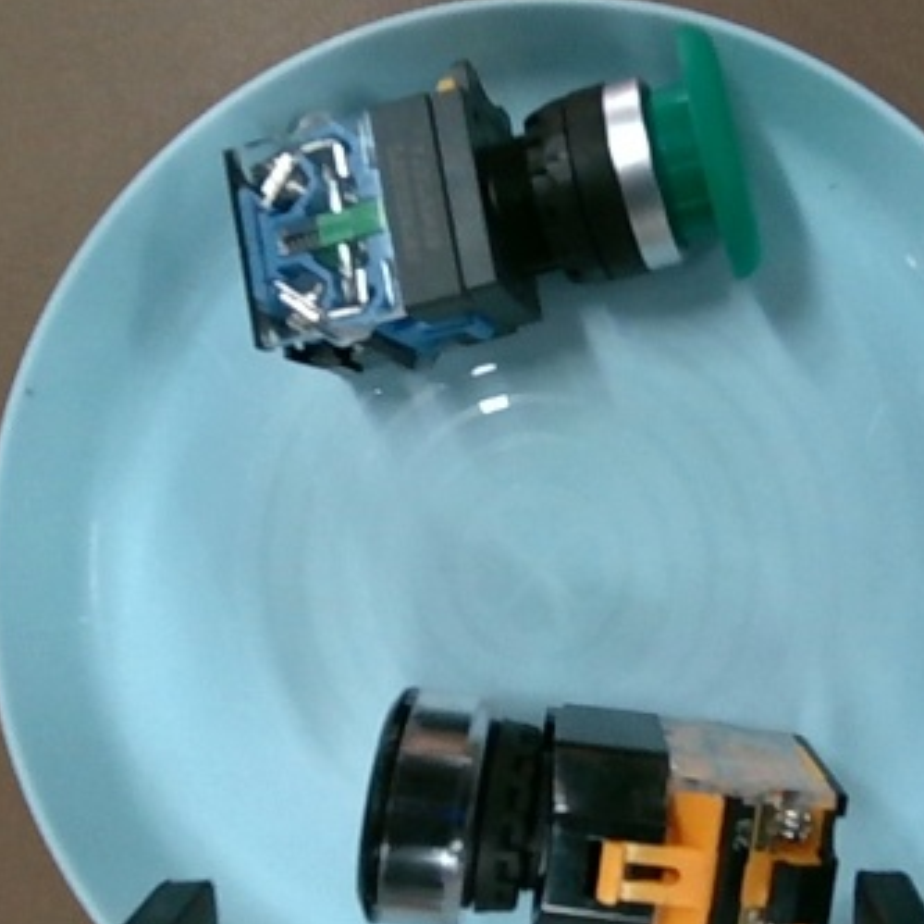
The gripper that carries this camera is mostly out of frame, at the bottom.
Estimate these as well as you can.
### What three-part shift, in the hand's frame, reaches the light blue plate at [806, 495] in centimeters?
I'd say 4.4 cm right, 6.0 cm up and 2.3 cm forward.

